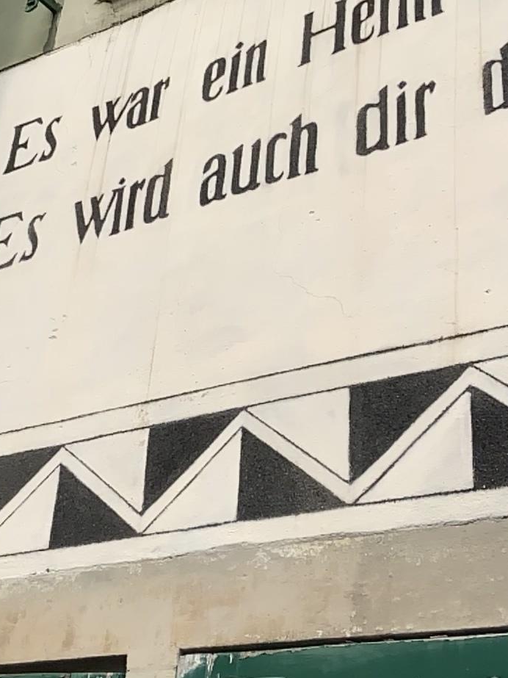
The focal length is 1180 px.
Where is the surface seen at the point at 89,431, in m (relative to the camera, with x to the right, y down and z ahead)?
(-0.30, 0.17, 2.16)

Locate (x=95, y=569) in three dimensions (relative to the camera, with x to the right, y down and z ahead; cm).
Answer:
(-27, 39, 201)

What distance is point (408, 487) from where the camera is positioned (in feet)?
5.74

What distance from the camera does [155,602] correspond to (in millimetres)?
1918

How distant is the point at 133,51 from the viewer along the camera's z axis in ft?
8.58

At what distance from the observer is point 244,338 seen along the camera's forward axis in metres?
2.05

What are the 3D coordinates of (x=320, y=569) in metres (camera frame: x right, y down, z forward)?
(0.10, 0.35, 1.78)

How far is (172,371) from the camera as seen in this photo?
2114mm

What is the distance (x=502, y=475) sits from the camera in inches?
66.0

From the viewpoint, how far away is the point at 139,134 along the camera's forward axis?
2.47 metres

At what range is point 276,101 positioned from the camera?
2.27 m

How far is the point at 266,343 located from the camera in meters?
2.02
